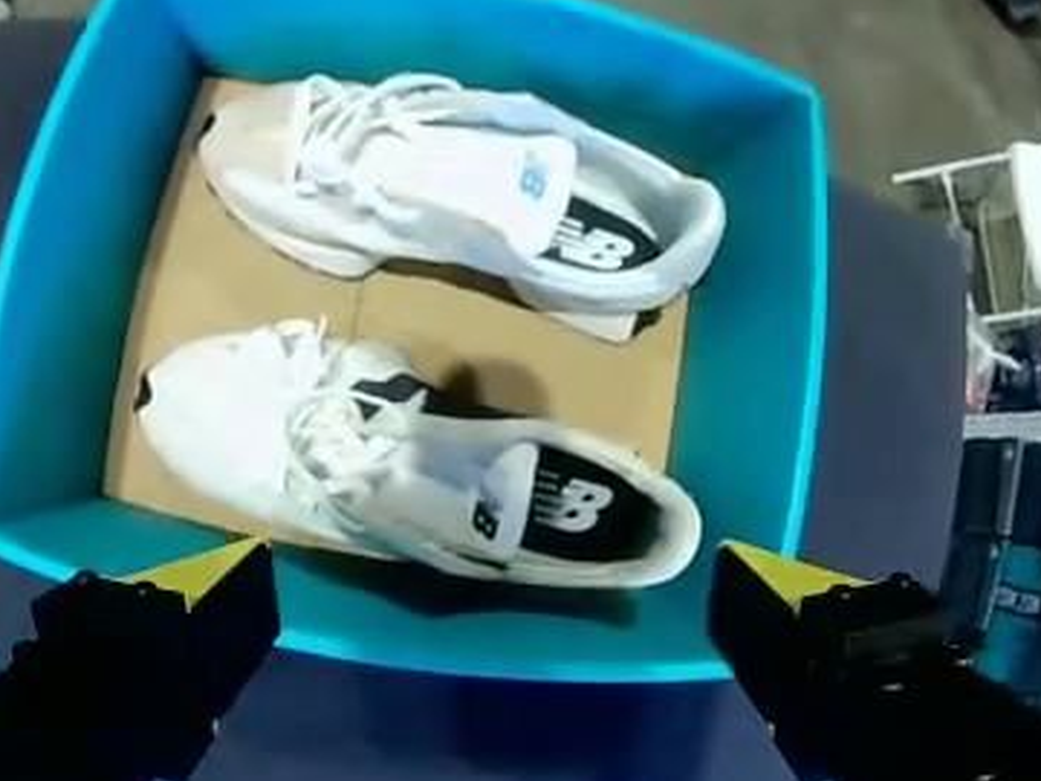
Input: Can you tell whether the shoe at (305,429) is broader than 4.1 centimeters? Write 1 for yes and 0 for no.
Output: 1
